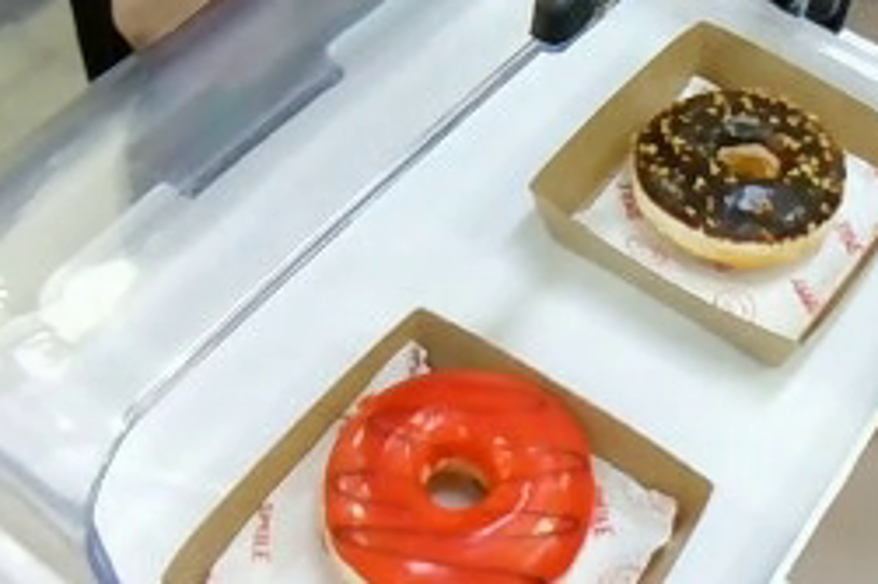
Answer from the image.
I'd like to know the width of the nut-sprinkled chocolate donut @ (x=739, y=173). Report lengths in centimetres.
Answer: 9.3
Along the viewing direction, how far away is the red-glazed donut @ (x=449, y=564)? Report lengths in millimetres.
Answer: 411
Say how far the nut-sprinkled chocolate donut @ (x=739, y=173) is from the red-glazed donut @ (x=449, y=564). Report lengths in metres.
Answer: 0.228
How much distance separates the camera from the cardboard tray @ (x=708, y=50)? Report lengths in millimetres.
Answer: 587
